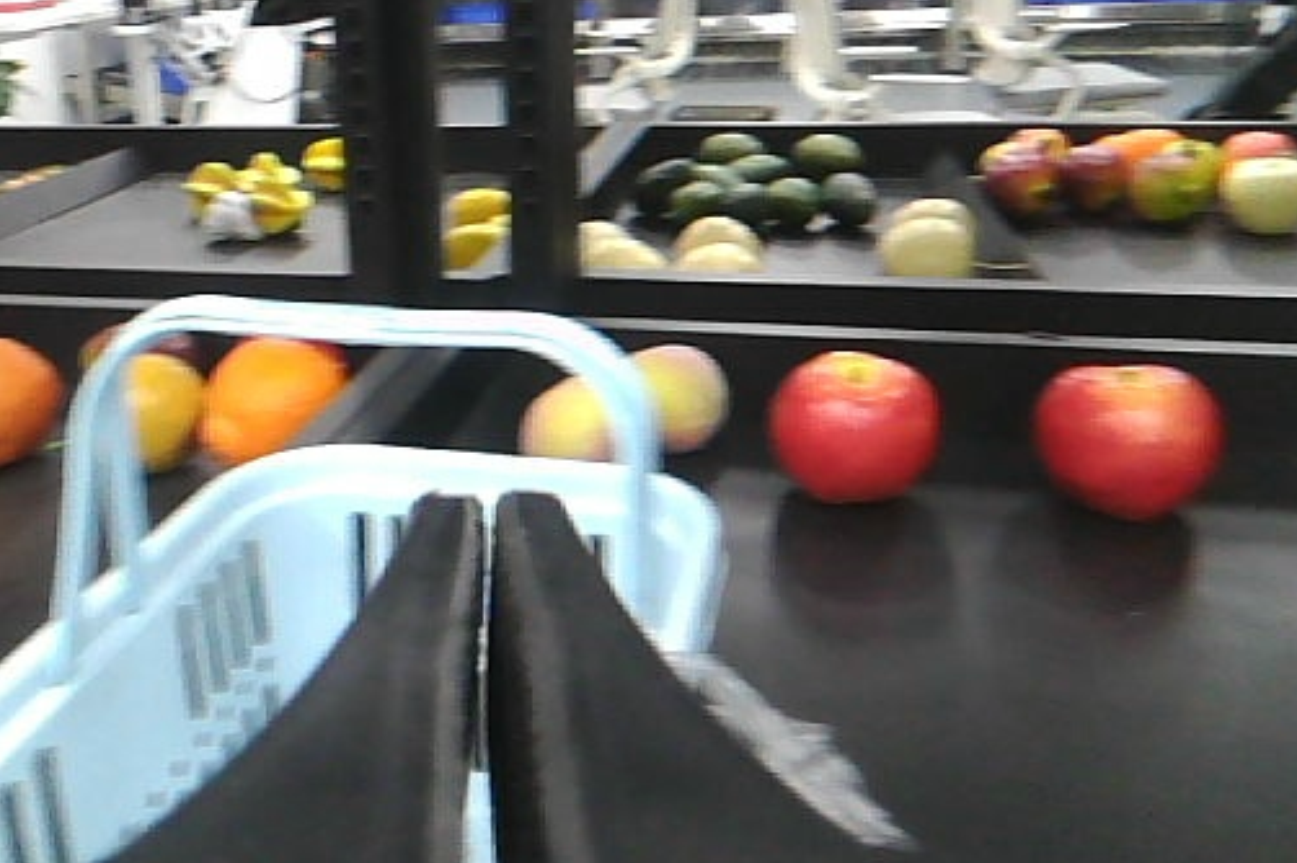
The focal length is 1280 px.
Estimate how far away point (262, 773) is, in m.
0.073
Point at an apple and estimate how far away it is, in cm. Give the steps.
Pixel: (1130, 435)
Edges: (1129, 365), (1129, 518)
Size in the image = 518 - 365 = 153 px
Real size ≈ 9.0 cm
Distance = focal length · real size / size in the image = 1280 · 9.0 / 153 = 75.3 cm
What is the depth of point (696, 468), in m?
0.854
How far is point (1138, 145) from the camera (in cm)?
144.1
